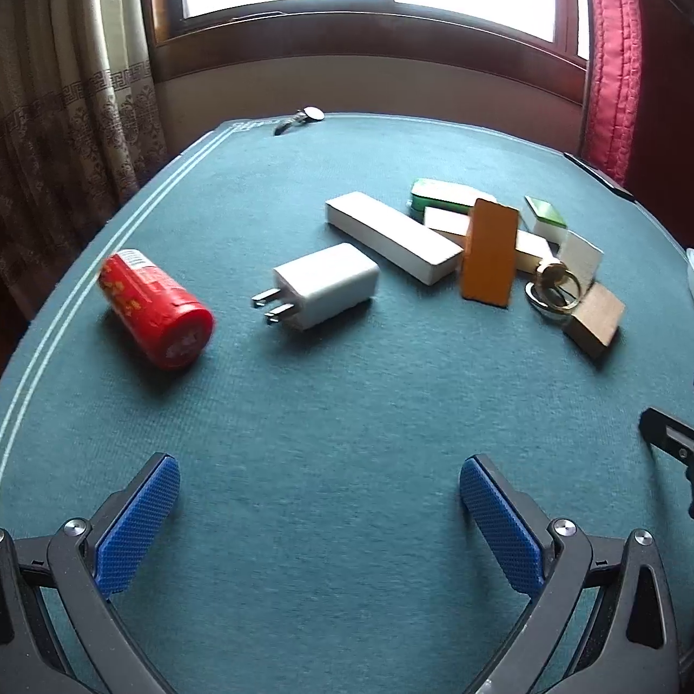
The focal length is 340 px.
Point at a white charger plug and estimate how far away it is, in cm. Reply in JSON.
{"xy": [328, 282], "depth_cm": 14.7}
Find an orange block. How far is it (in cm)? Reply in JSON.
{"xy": [490, 248], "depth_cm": 16.2}
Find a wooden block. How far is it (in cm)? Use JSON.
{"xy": [577, 253], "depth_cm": 16.7}
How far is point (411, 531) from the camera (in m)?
0.103
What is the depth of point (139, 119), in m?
0.559
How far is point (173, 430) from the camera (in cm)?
13.0
